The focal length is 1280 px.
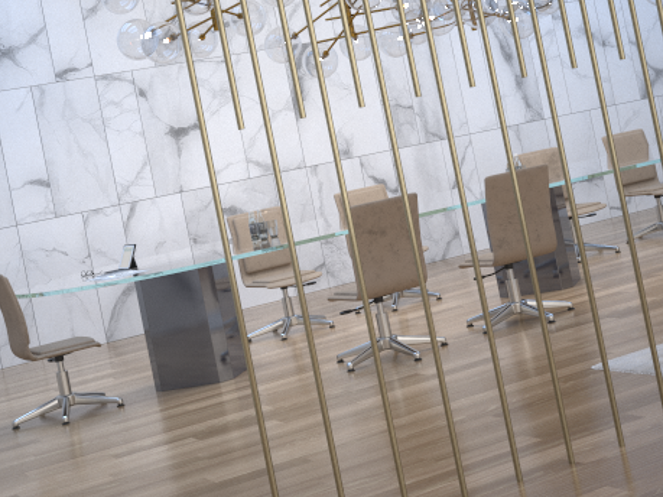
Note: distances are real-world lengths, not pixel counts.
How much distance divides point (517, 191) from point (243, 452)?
214 centimetres

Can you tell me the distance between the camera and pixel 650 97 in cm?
518

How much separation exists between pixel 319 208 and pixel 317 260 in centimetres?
53

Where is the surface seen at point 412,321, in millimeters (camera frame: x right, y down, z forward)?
(594, 531, 9569)

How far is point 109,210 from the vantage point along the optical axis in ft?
39.8

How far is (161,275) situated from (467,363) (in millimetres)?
1870

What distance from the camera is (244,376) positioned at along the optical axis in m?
8.55

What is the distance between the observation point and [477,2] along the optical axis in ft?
15.9

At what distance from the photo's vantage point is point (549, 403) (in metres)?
6.03

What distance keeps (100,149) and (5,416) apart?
387 cm

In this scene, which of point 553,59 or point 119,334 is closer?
point 119,334

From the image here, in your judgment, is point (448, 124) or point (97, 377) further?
point (97, 377)

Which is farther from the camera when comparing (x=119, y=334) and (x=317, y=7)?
(x=317, y=7)

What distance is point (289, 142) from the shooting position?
42.5 feet

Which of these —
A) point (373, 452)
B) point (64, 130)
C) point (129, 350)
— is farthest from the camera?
point (64, 130)

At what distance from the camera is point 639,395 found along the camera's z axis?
5862 mm

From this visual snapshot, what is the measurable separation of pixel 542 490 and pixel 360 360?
3343 mm

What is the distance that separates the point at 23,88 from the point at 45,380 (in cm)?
300

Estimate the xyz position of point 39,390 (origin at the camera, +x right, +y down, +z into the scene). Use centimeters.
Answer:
(-221, 107, 977)

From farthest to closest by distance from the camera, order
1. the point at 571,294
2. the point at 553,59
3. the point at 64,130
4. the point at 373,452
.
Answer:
the point at 553,59 > the point at 64,130 > the point at 571,294 > the point at 373,452

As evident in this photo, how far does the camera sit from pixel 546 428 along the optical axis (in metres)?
5.58

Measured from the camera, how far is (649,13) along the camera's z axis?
1500cm

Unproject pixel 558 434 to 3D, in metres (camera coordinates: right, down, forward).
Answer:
(0.94, 0.76, 5.45)
